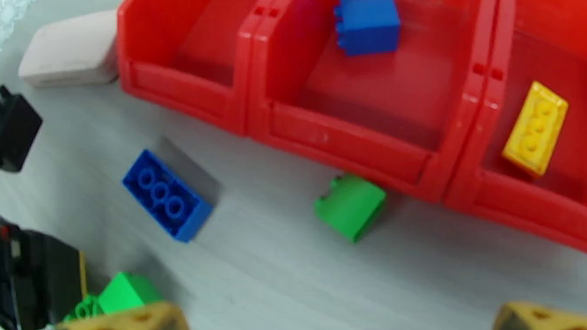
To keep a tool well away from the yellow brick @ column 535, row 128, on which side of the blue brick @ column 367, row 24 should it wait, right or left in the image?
left
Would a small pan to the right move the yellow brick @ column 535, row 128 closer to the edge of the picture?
no
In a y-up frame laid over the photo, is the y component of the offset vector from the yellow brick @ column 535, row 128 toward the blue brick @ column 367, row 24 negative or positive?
positive
